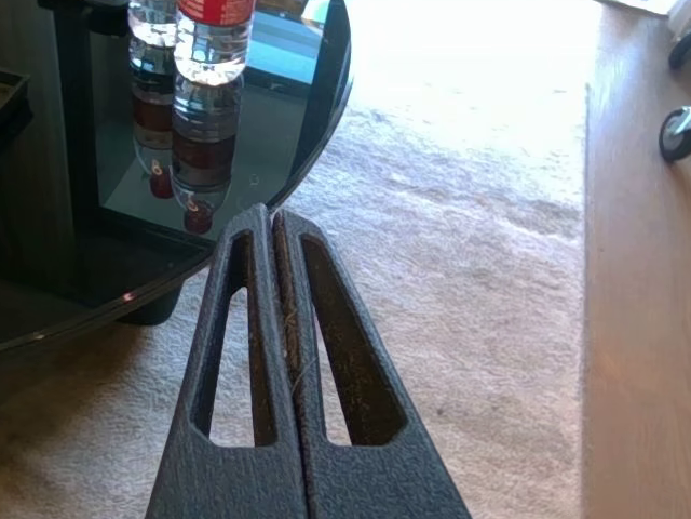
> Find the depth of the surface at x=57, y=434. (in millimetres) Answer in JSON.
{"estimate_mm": 808}
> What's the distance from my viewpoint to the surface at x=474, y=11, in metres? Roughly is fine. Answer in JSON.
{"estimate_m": 1.74}
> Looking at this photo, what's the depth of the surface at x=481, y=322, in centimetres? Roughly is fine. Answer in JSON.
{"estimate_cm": 109}
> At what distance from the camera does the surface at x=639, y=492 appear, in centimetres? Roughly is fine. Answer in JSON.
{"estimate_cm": 96}
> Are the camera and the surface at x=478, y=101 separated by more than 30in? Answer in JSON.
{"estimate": true}
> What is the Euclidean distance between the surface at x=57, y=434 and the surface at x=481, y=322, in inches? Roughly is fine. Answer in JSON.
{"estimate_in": 25}
